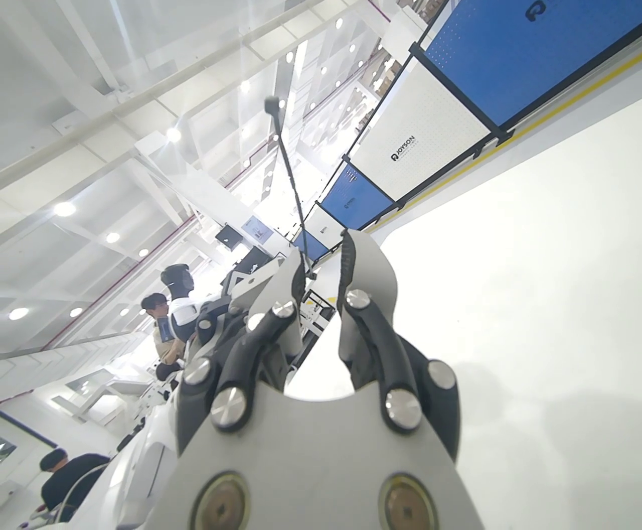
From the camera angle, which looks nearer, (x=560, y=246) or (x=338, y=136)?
(x=560, y=246)

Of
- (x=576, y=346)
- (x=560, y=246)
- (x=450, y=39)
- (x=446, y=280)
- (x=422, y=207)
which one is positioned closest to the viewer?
(x=576, y=346)

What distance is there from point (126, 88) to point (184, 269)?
248.50 inches

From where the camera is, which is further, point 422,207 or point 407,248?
point 422,207

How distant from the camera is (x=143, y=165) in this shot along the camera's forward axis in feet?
17.645

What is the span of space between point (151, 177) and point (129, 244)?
2.375 metres

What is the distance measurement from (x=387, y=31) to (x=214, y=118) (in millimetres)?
5793

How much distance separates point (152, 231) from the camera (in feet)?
23.509

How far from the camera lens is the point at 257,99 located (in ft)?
21.636

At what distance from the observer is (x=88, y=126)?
187.92 inches

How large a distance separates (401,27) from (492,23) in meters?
7.386

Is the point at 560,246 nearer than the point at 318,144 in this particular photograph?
Yes

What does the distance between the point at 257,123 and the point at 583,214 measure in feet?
27.329

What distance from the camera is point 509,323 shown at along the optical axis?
0.696 ft

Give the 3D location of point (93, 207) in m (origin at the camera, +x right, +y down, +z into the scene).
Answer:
(-5.728, -1.130, 5.468)

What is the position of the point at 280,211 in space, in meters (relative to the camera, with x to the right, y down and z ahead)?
(-1.402, -1.334, 7.157)

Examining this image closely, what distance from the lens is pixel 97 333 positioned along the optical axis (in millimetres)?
6895

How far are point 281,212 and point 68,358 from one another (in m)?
7.447

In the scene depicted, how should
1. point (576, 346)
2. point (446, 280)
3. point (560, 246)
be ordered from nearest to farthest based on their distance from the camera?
point (576, 346)
point (560, 246)
point (446, 280)

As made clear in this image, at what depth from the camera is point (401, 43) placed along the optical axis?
6.835 metres

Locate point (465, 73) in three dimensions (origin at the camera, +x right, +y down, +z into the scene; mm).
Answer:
(1131, -1445, 1823)

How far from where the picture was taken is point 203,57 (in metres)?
5.495

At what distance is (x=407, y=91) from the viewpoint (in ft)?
7.060
